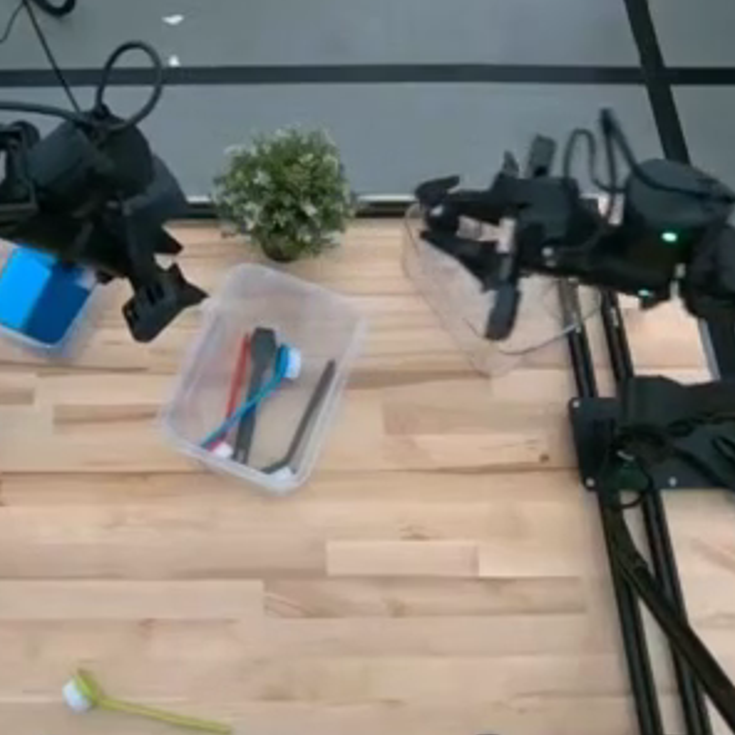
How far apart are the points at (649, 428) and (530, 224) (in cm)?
40.6
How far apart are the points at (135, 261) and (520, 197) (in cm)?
33.8
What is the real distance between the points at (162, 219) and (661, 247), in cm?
39.3
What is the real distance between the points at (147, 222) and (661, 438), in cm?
65.1
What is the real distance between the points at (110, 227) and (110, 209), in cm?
2.3
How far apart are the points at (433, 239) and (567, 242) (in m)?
0.12
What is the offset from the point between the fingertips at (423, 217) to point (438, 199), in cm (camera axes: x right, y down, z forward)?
1.2, -1.5, -0.6
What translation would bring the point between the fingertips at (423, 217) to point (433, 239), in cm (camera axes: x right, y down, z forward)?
0.6, 2.2, -1.2
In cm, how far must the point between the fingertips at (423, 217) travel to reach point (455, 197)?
3.3
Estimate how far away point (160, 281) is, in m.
0.64
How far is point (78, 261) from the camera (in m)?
0.66
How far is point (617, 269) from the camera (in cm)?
65.7
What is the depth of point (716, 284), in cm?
62.3
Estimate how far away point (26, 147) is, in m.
0.58
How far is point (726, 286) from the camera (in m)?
0.63
